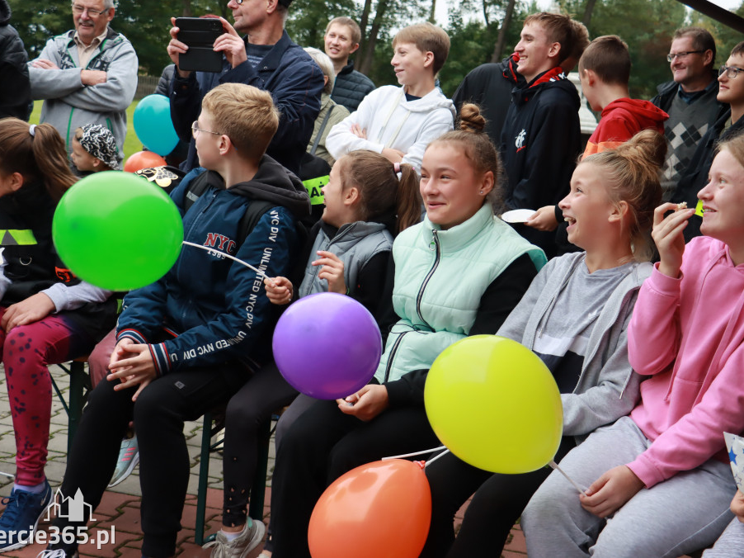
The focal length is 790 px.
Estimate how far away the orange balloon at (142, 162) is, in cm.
510.9
